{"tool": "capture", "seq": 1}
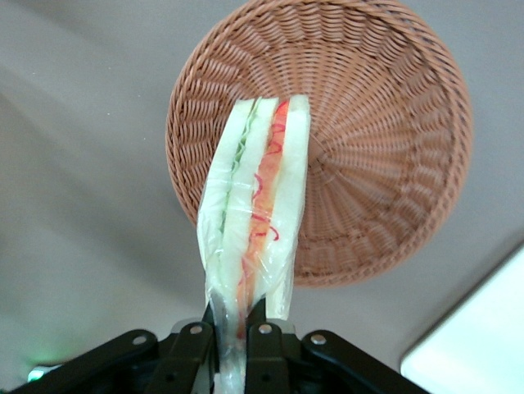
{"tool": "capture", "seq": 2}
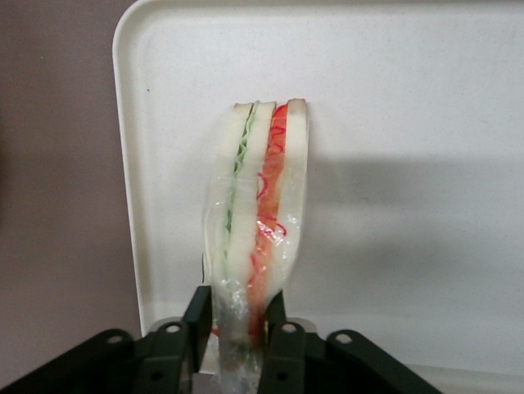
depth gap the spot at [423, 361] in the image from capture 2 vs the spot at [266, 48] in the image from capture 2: 4.6 cm
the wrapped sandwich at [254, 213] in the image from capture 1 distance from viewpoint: 15.2 cm
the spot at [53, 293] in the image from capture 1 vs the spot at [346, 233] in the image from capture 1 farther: the spot at [53, 293] in the image from capture 1
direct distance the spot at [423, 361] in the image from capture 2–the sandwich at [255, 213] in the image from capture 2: 19.3 cm
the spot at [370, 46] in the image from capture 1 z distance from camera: 29.9 cm
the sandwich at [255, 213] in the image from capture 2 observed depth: 14.6 cm
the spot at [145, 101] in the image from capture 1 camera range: 37.8 cm
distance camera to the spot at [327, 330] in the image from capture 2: 24.1 cm
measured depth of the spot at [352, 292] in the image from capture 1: 41.1 cm
